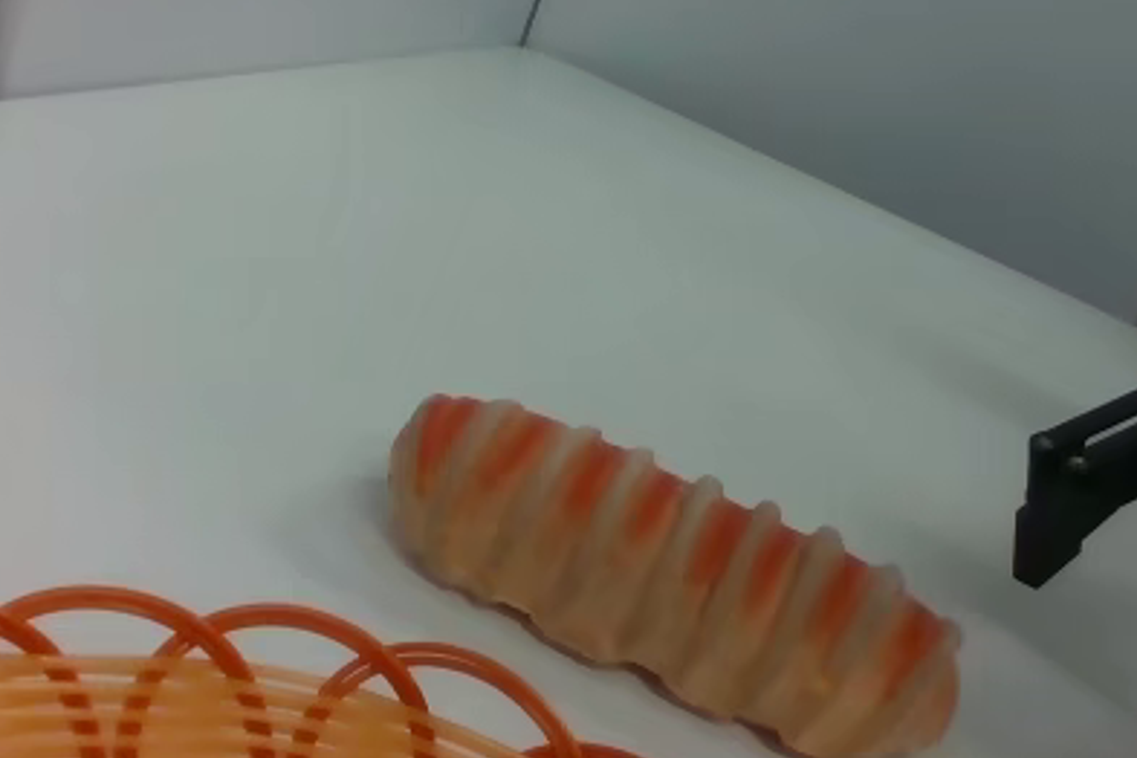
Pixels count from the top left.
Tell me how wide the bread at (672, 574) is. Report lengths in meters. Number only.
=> 0.046
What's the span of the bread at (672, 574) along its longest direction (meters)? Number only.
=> 0.135
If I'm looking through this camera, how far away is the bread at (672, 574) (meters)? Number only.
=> 0.377
